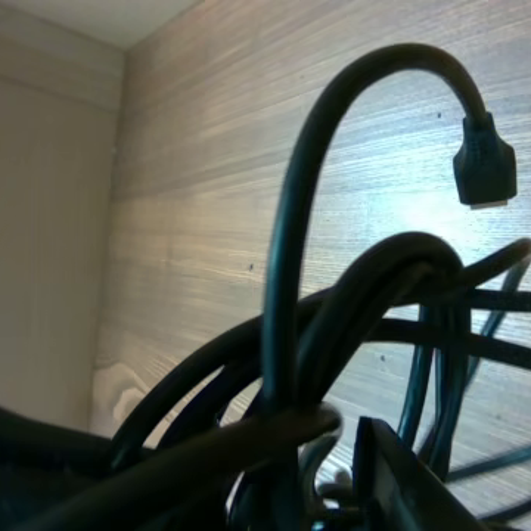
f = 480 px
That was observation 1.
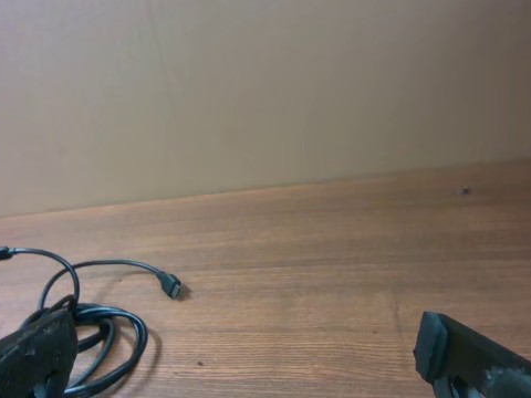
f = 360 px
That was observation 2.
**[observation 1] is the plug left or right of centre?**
right

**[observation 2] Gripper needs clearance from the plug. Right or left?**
right

